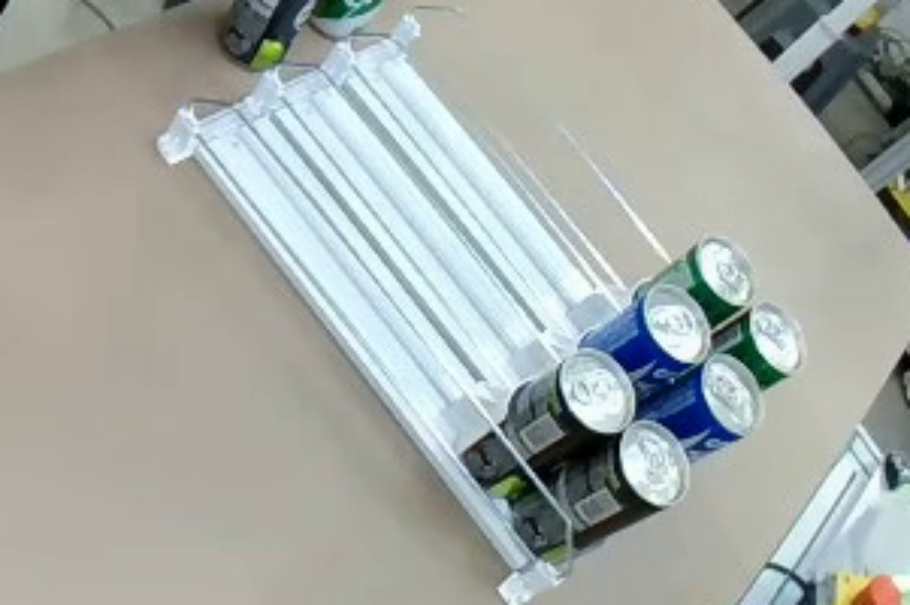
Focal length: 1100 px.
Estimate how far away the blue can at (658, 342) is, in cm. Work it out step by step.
Physical size ≈ 5.3 cm
Edges: (625, 309), (687, 371)
Size in the image = √((687 - 625)² + (371 - 309)²) = 88 px
Depth = focal length × physical size / size in the image = 1100 × 5.3 / 88 = 66.2 cm
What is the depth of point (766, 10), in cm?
235.1
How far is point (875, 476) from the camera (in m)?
1.092
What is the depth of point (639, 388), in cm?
65.1
